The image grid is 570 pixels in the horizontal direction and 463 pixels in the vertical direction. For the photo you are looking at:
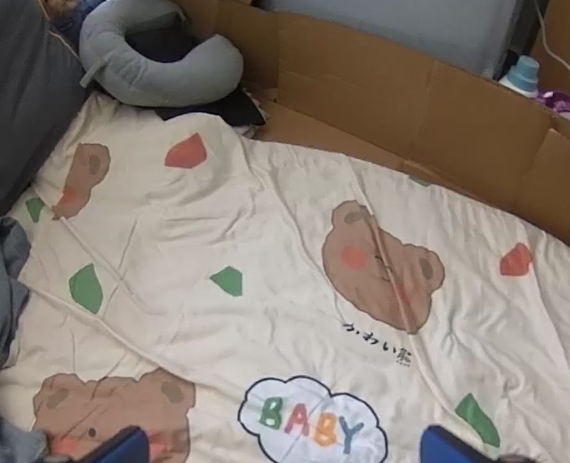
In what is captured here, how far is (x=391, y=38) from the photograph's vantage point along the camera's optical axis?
2.393 ft

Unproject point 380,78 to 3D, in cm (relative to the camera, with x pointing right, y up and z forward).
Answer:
(16.3, 27.1, 76.1)

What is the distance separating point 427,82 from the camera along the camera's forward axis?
708mm

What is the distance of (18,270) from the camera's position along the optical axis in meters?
0.627

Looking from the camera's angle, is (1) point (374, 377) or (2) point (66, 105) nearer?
(1) point (374, 377)

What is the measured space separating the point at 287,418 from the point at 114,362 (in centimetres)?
23.3

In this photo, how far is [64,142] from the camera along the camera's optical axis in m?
0.724

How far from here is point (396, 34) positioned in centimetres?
71.9

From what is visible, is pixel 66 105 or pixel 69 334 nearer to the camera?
pixel 69 334

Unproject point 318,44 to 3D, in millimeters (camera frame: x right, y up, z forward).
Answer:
(59, 342, 784)

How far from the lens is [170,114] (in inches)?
30.04

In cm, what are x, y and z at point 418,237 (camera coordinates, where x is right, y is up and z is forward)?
(20.5, -0.6, 68.7)

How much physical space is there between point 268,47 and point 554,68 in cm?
55.0

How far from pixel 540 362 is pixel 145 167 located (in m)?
0.667

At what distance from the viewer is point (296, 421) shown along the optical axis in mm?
501

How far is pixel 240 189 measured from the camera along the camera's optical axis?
2.391 feet

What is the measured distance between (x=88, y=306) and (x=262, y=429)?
29.3 cm

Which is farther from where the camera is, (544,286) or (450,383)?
(544,286)

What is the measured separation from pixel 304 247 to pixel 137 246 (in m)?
0.245

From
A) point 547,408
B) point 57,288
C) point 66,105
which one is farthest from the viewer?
point 66,105

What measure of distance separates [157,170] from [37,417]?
41.6 centimetres

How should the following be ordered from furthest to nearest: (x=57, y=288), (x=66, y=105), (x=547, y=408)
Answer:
(x=66, y=105) > (x=57, y=288) > (x=547, y=408)

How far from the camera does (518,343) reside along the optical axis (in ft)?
1.878
